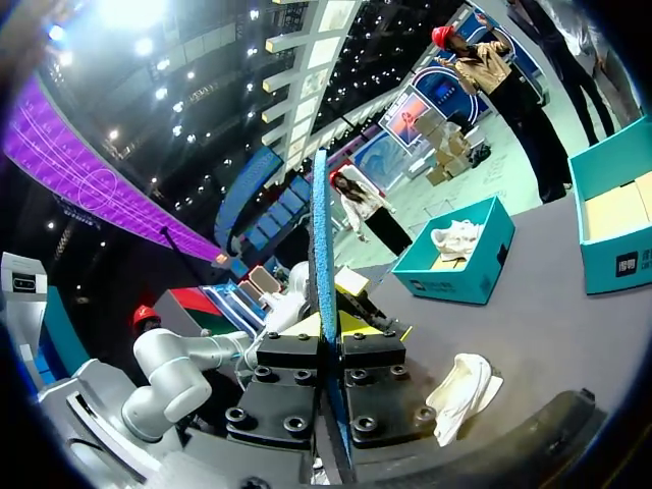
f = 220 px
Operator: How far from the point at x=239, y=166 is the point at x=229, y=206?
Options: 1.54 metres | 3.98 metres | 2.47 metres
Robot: 1.54 metres
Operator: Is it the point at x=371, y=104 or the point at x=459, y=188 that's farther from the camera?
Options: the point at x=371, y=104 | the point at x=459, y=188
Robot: the point at x=371, y=104
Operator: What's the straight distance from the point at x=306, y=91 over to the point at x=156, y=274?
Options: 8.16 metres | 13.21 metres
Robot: 8.16 metres
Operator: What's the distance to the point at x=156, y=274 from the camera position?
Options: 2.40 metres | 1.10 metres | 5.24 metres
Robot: 5.24 metres
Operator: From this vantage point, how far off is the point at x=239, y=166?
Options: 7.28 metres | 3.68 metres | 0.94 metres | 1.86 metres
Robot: 7.28 metres
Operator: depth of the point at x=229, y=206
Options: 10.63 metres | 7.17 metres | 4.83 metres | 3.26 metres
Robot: 7.17 metres
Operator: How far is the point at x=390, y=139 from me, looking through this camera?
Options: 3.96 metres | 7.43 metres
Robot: 7.43 metres
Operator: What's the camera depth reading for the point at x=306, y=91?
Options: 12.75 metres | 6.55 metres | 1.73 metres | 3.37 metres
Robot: 6.55 metres
